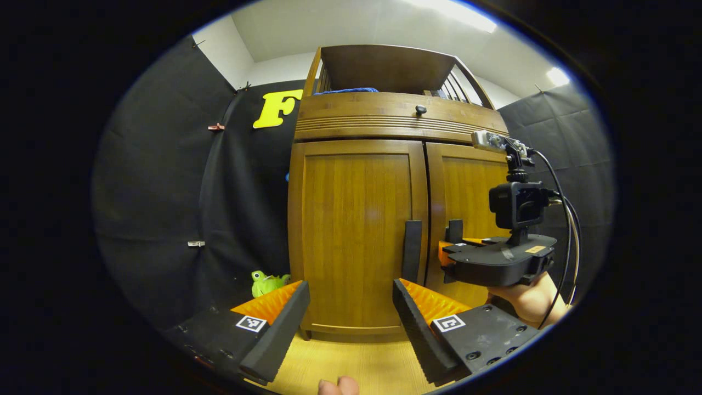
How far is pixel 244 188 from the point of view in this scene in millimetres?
767

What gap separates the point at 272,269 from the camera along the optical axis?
76.1 centimetres

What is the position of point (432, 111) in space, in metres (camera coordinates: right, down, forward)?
(0.195, -0.238, 0.337)

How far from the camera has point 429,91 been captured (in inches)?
22.92

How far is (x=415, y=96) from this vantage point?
1.139 ft

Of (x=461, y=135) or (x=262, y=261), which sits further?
(x=262, y=261)

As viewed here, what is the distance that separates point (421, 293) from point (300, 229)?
26.9 centimetres

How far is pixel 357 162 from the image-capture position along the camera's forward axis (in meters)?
0.34

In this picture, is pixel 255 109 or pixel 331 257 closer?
pixel 331 257

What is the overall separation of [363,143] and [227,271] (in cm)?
97.3

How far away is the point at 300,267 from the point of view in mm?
325

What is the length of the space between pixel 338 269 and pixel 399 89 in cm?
93.6

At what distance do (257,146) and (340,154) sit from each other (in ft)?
2.24

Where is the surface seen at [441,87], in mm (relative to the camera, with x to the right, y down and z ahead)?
(464, -649, 630)

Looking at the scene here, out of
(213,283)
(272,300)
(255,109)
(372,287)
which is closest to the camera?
(272,300)

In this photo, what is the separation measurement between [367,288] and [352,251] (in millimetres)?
99

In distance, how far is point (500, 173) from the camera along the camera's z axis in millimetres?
304

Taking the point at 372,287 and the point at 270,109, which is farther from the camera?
the point at 270,109

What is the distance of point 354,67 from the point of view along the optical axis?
1.882ft

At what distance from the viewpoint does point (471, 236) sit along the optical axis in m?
0.31

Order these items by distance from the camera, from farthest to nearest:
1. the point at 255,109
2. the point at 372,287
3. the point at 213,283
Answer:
the point at 255,109
the point at 213,283
the point at 372,287

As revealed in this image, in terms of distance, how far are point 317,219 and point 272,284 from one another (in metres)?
0.32

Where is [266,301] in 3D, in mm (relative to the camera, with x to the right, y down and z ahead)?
(-61, 85, 97)
